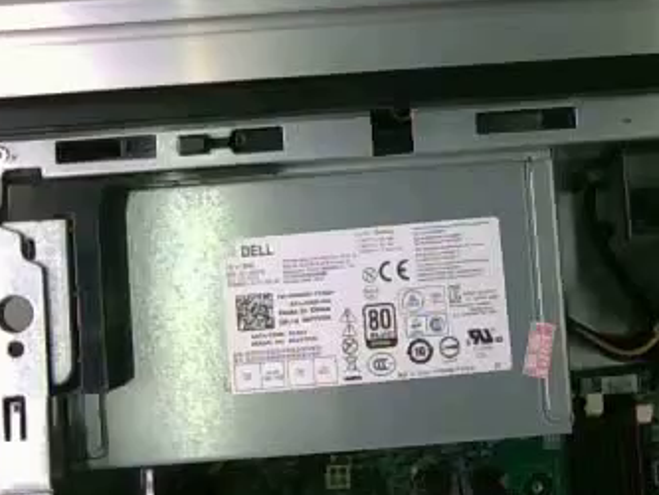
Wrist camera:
Of the two, pixel x=121, y=377 and pixel x=626, y=216, the farther is pixel x=626, y=216.
Along the camera's viewing axis, pixel x=448, y=375 is 0.215 m out.
In this image, the depth of pixel x=46, y=345 is roughly 0.210 m.
Pixel x=240, y=434 sits 0.220 m from the camera.
The range from the camera to pixel x=568, y=391 is 0.212 m.
Pixel x=448, y=375 lies at a distance from pixel x=568, y=391 of about 0.034 m.
The camera sees pixel x=446, y=292 at a depth of 0.215 m.
